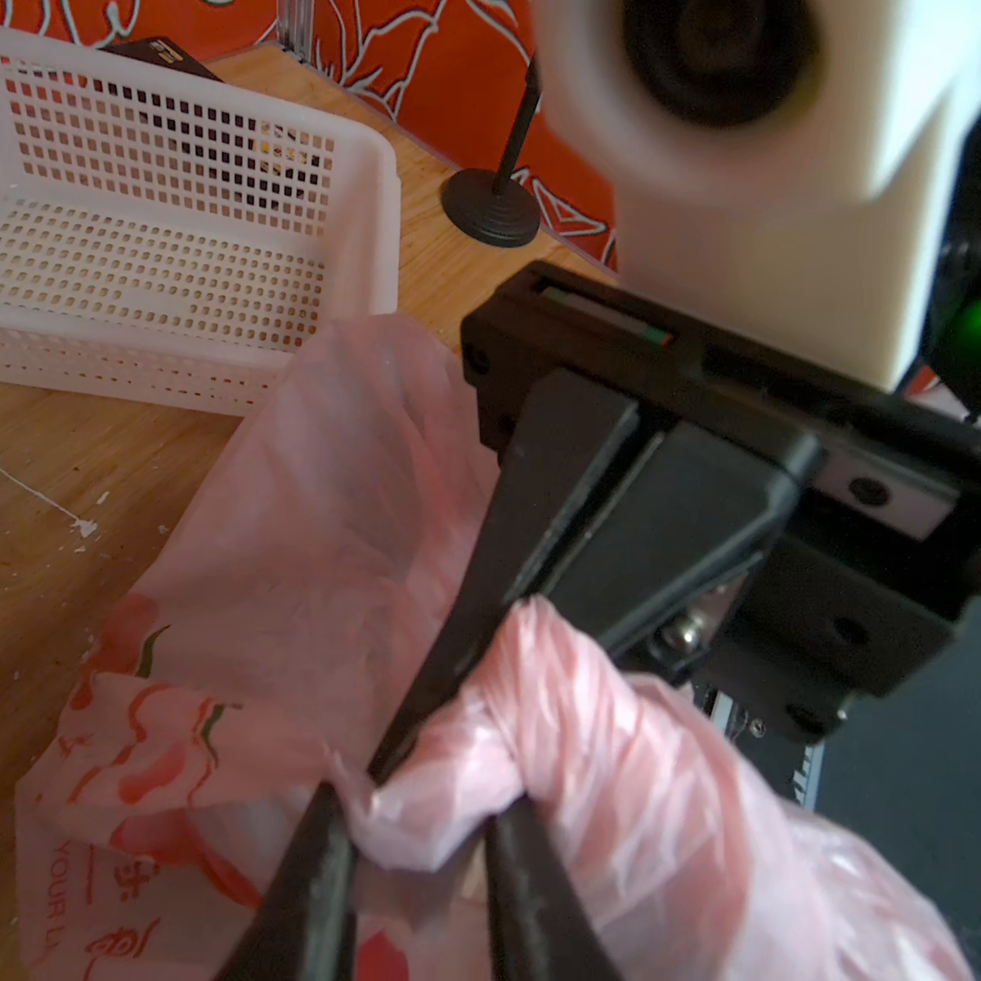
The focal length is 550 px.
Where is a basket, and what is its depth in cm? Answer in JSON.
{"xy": [46, 212], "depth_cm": 45.4}
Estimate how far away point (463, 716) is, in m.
0.084
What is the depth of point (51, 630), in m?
0.308
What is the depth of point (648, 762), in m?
0.081
